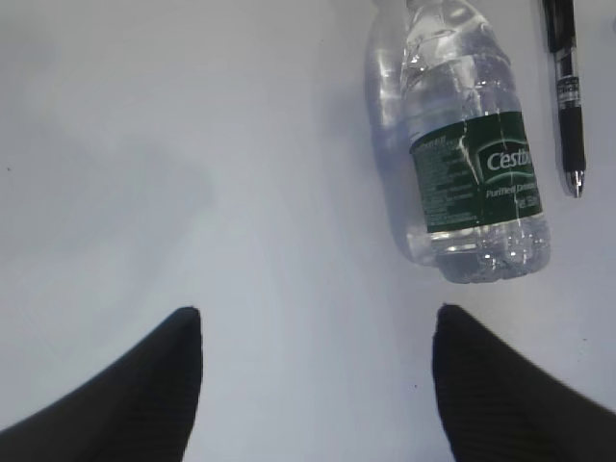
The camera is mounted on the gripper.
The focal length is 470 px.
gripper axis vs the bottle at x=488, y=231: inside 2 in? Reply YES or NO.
NO
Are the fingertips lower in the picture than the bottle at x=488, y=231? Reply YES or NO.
YES
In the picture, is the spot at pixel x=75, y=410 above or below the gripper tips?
below
